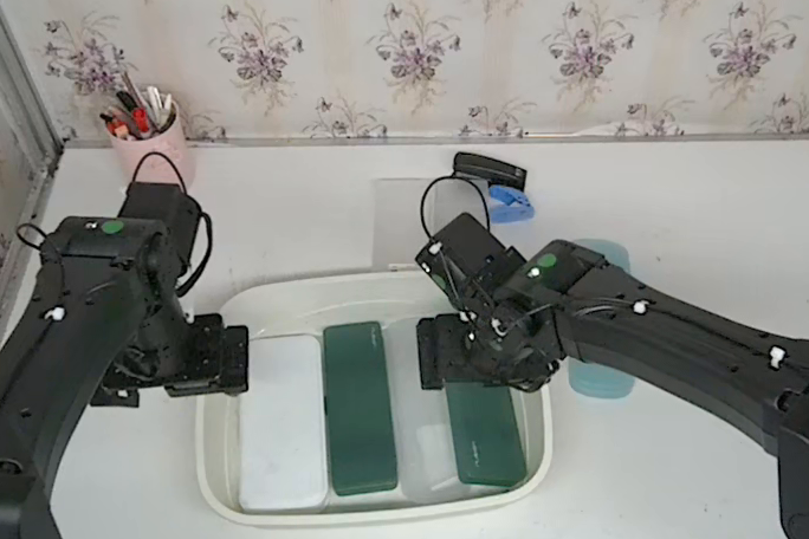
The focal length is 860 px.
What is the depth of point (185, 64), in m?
1.176
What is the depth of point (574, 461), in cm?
94.2
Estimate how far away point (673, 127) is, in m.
1.275
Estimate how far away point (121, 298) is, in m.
0.575
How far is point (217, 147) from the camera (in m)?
1.250
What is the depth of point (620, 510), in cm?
89.1
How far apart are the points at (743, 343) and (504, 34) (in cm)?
69.5
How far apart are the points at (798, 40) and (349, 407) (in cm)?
76.7
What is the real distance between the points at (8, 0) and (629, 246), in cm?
83.8
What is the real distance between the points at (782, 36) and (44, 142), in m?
1.030
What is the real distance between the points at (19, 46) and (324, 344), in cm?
57.2
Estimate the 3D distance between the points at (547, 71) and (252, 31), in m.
0.401
